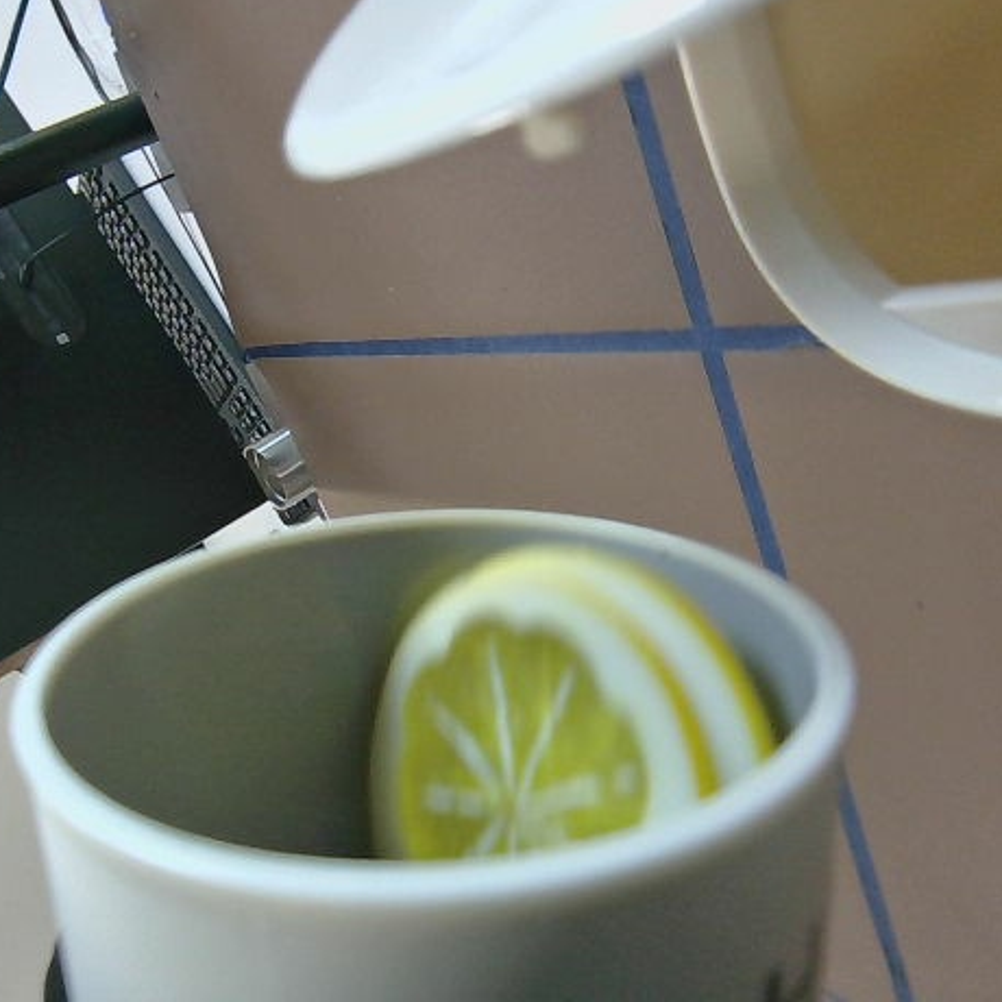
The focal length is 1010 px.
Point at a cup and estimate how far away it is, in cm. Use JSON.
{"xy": [192, 717], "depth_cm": 14.5}
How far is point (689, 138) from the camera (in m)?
0.337
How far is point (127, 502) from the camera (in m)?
0.727
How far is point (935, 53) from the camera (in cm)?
26.4
